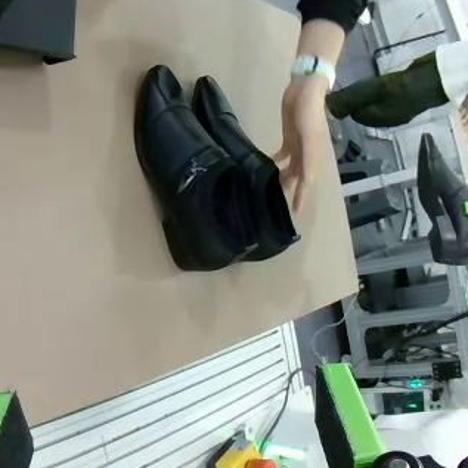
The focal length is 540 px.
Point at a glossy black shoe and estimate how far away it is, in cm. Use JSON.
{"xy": [276, 234], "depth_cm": 70.7}
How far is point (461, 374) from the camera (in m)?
2.40
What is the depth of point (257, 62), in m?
0.91
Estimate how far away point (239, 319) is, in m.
0.75
